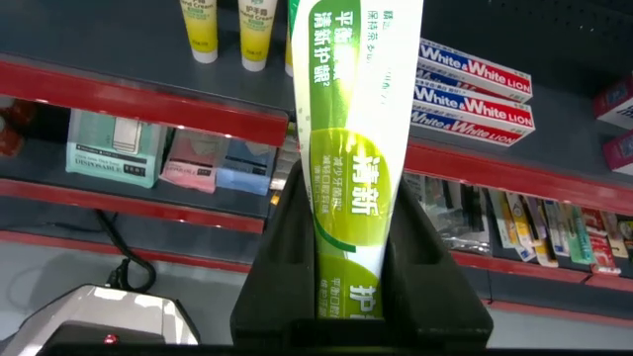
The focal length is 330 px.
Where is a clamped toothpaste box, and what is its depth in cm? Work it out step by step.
Position in the image: (244, 171)
Edges: (223, 162), (271, 171)
Size in the image = √((271 − 223)² + (171 − 162)²) = 49 px
True size ≈ 11.2 cm
Distance from the camera = focal length × true size ÷ size in the image = 330 × 11.2 ÷ 49 = 75.4 cm
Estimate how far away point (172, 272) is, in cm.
116.2
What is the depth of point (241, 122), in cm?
36.7
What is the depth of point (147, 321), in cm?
88.1
